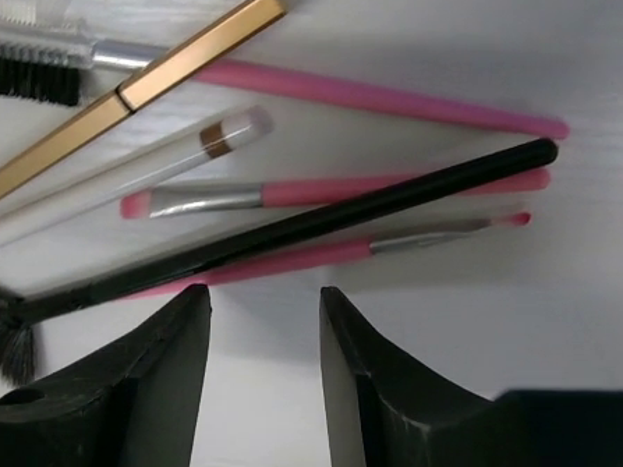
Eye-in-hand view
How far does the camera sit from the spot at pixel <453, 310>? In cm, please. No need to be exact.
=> 15
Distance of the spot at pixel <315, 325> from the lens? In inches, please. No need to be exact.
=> 6
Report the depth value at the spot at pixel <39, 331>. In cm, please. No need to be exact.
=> 18
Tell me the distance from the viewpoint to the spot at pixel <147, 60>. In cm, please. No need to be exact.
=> 12
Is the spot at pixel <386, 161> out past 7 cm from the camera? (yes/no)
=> yes
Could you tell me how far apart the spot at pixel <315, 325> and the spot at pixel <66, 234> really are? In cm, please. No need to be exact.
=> 8
